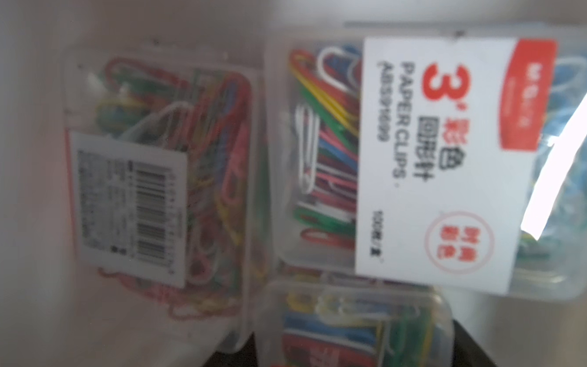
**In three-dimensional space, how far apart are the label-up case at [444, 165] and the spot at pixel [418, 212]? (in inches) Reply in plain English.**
The segment joining the label-up case at [444, 165] and the spot at pixel [418, 212] has a length of 0.4 inches.

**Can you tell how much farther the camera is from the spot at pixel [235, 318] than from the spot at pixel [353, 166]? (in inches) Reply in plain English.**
From the camera, the spot at pixel [235, 318] is more distant than the spot at pixel [353, 166] by 1.3 inches.

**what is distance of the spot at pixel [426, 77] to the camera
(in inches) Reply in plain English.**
In this image, the depth of the spot at pixel [426, 77] is roughly 1.8 inches.

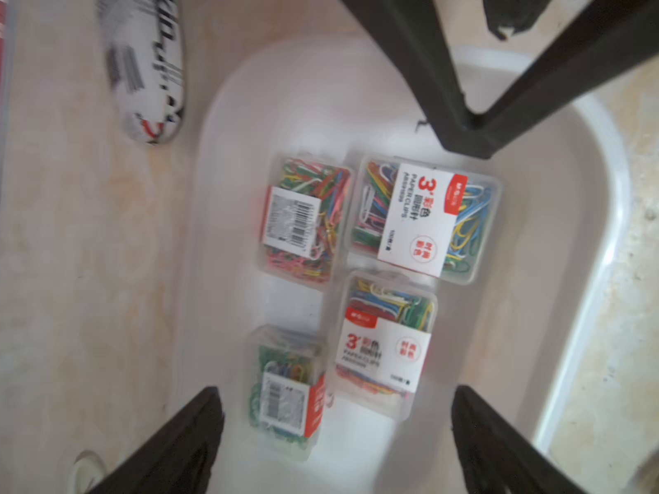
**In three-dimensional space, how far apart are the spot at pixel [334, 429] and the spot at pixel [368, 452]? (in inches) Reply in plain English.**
The segment joining the spot at pixel [334, 429] and the spot at pixel [368, 452] has a length of 1.0 inches.

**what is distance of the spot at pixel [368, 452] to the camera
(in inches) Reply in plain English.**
In this image, the depth of the spot at pixel [368, 452] is roughly 7.3 inches.

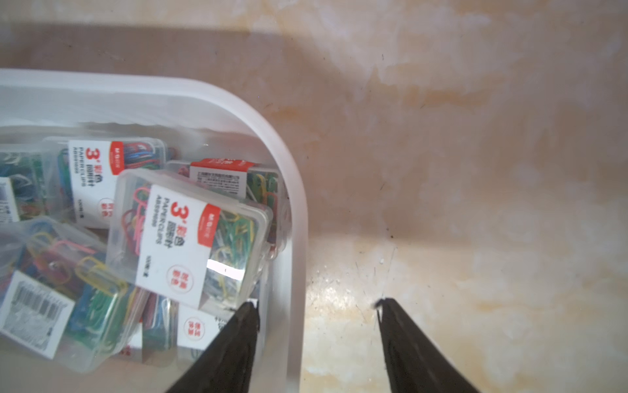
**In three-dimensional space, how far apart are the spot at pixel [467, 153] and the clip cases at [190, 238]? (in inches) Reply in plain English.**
The segment joining the spot at pixel [467, 153] and the clip cases at [190, 238] has a length of 6.5 inches.

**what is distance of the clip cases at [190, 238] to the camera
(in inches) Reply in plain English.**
In this image, the depth of the clip cases at [190, 238] is roughly 3.9 inches.

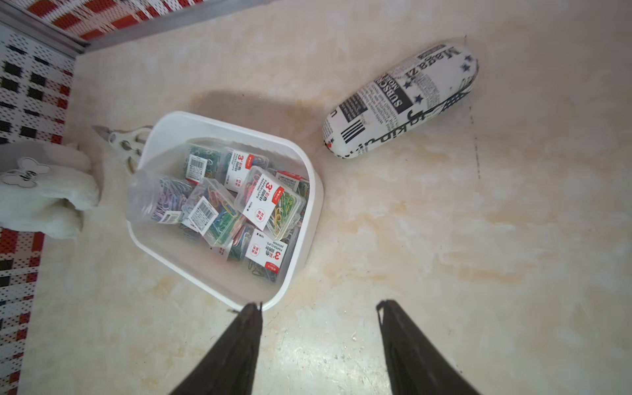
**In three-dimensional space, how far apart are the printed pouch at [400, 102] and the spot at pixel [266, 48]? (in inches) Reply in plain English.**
The segment joining the printed pouch at [400, 102] and the spot at pixel [266, 48] has a length of 8.8 inches.

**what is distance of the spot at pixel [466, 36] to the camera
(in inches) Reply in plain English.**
In this image, the depth of the spot at pixel [466, 36] is roughly 9.5 inches.

